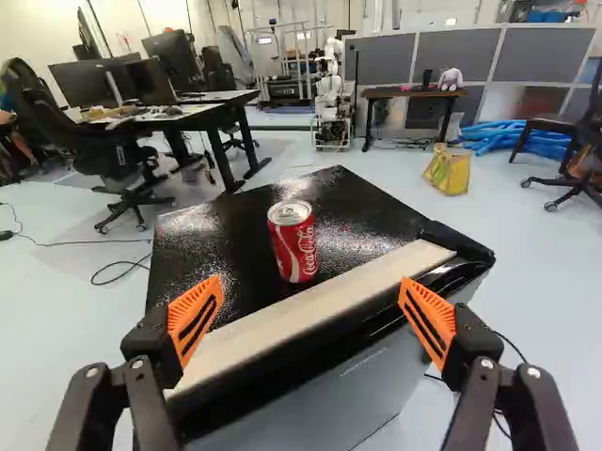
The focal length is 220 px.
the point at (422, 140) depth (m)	3.02
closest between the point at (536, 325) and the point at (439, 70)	point at (536, 325)
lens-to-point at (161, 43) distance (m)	1.77
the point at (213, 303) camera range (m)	0.17
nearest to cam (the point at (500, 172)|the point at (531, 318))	point at (531, 318)
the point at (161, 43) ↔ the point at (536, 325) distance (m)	3.11
